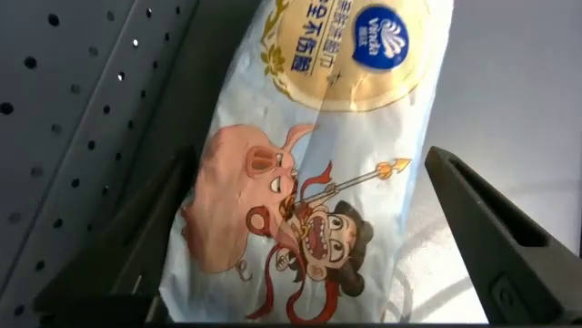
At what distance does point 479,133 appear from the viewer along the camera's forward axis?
172mm

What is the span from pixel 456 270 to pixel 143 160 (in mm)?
220

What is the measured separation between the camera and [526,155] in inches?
6.53

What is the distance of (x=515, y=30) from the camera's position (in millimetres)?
183

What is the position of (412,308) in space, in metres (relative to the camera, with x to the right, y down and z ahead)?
(0.068, 0.078, 0.166)

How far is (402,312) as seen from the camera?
16.6 cm

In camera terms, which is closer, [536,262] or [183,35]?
[536,262]

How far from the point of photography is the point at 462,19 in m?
0.191

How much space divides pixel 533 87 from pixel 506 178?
0.057m

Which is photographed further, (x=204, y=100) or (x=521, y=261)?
(x=204, y=100)

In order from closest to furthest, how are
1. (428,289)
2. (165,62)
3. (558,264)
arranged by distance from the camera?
(558,264), (428,289), (165,62)

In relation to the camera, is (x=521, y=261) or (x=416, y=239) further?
(x=416, y=239)

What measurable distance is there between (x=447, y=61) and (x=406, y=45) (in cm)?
10.9

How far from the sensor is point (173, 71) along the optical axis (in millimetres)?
239

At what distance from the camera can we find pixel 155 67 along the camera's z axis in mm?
221

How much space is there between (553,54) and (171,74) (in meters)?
0.257

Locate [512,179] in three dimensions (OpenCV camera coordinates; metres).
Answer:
(0.123, 0.006, 0.164)

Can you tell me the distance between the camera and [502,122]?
0.171 m

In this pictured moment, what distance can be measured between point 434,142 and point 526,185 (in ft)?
0.171

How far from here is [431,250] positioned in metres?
0.170

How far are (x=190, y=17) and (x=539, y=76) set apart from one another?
0.811 feet

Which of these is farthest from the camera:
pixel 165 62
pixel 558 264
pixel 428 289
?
pixel 165 62

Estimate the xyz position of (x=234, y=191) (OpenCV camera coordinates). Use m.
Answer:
(-0.017, 0.007, 0.094)
